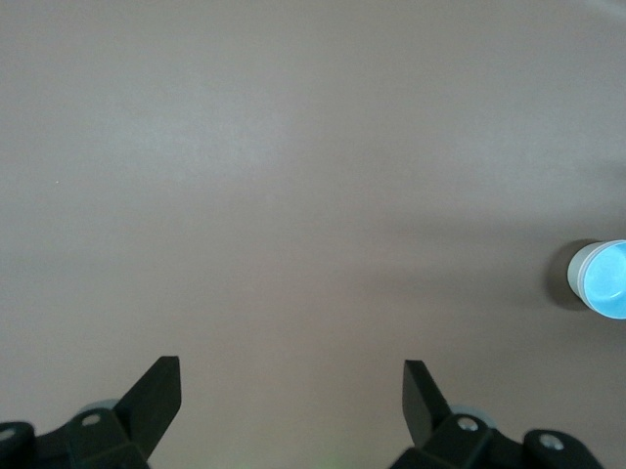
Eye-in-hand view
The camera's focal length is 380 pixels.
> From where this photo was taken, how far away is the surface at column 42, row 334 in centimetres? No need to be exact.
Approximately 65 cm
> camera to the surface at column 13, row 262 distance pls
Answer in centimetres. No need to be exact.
Approximately 63 cm
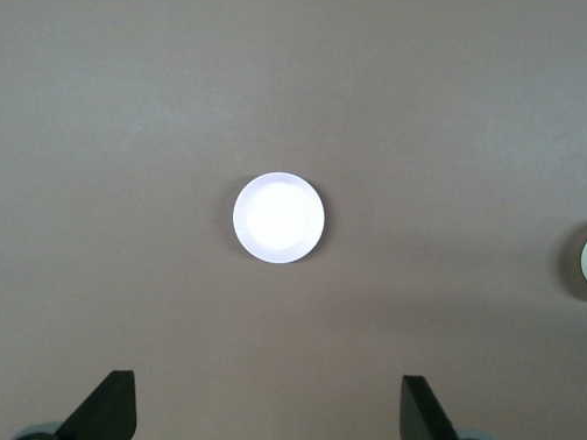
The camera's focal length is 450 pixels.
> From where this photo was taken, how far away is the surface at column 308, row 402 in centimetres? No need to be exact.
Approximately 66 cm
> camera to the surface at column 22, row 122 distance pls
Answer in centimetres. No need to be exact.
Approximately 63 cm
